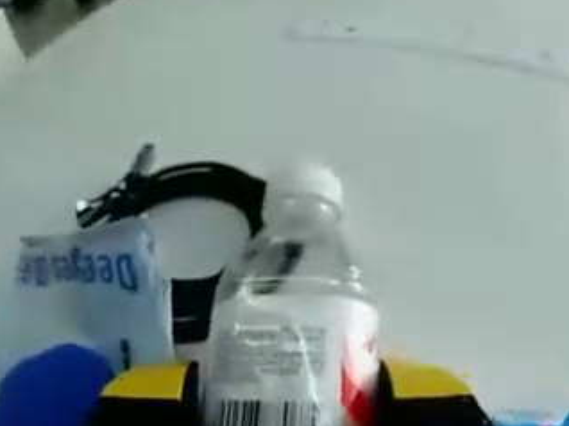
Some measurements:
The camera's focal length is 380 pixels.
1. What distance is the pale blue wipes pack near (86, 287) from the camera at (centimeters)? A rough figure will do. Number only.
15
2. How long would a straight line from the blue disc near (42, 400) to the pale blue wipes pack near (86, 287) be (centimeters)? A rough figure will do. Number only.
6
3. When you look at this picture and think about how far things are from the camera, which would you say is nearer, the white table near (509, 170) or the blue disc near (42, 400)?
blue disc
